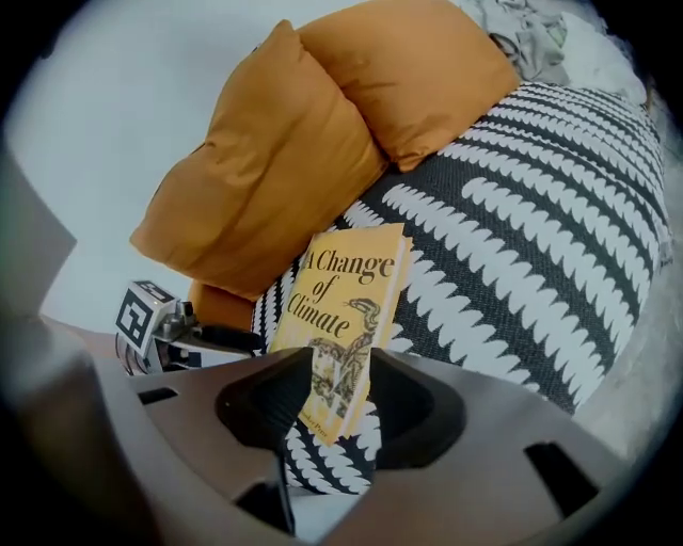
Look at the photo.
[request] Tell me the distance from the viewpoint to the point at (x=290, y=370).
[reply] 7.3 cm
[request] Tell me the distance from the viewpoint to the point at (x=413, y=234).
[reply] 18.8 cm
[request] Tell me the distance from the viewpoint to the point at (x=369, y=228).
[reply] 19.5 cm
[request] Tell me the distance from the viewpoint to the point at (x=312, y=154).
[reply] 20.1 cm
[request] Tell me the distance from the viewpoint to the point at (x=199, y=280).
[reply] 30.5 cm
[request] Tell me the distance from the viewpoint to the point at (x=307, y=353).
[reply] 9.2 cm
